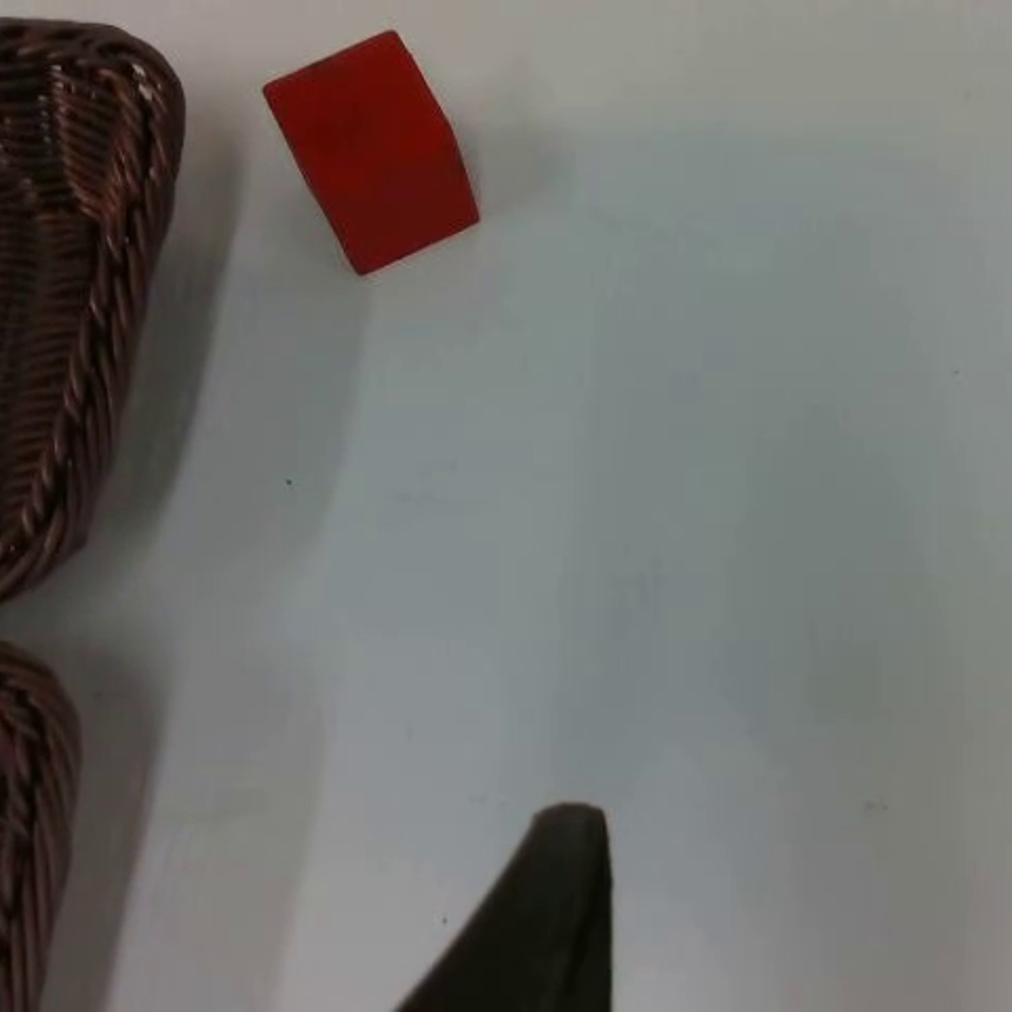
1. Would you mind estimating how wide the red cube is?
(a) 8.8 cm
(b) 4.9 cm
b
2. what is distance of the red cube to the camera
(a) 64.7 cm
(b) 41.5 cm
b
